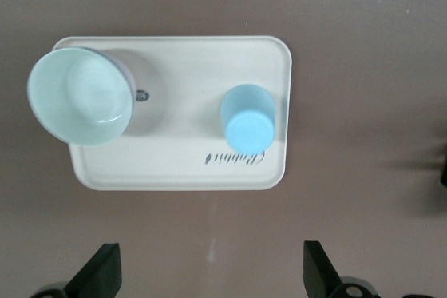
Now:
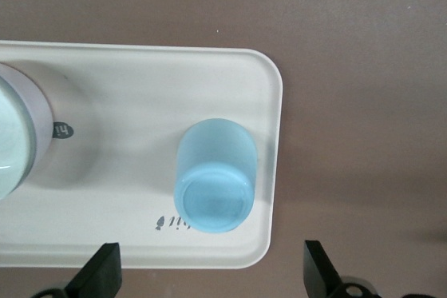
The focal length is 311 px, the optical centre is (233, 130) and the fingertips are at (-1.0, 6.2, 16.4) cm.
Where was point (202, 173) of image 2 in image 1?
[241, 117]
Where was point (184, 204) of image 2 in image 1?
[232, 138]
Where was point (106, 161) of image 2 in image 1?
[172, 116]
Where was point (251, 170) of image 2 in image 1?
[272, 115]
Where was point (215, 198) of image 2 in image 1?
[250, 132]
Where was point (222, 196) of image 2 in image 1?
[255, 130]
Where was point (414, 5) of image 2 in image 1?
[384, 0]
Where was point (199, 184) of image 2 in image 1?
[241, 124]
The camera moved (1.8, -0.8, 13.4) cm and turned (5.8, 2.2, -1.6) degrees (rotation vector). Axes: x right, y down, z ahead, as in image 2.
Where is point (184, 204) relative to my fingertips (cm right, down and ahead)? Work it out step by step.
In image 1: (232, 138)
Lens distortion: small
Corrected for the turn = (232, 138) rotated by (-5.8, -2.2, 1.6) degrees = (219, 170)
Disparity in x = 219 - 184 = 35 px
Pixels from centre = 219 - 233 = -14 px
Depth = (focal length · move right - pixels from centre · move ahead) / disparity = (311 · 1.8 - (-14) · 13.4) / 35 = (559.8 - (-187.6)) / 35 = 747.4 / 35 = 21.4 cm
Right of the camera = (x - centre x) · depth / focal length = (184 - 233) · 21.4 / 311 = -3.4 cm
Down from the camera = (y - centre y) · depth / focal length = (204 - 130) · 21.4 / 311 = 5.1 cm
Offset = (right, down, depth) - fingertips = (-3.4, 5.1, 21.4) - (-1.0, 6.2, 16.4) = (-2.4, -1.1, 5.0) cm
Is that point where the fingertips would close? no
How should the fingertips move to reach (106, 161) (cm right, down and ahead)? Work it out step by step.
In image 1: (172, 116)
Lens distortion: small
Corrected for the turn = (172, 116) rotated by (-5.8, -2.2, 1.6) degrees = (159, 146)
Disparity in x = 159 - 106 = 53 px
Pixels from centre = 159 - 233 = -74 px
Depth = (focal length · move right - pixels from centre · move ahead) / disparity = (311 · 1.8 - (-74) · 13.4) / 53 = (559.8 - (-991.6)) / 53 = 1551.4 / 53 = 29.3 cm
Right of the camera = (x - centre x) · depth / focal length = (106 - 233) · 29.3 / 311 = -12.0 cm
Down from the camera = (y - centre y) · depth / focal length = (161 - 130) · 29.3 / 311 = 2.9 cm
Offset = (right, down, depth) - fingertips = (-12.0, 2.9, 29.3) - (-1.0, 6.2, 16.4) = (-11.0, -3.3, 12.9) cm
Is that point where the fingertips would close? no
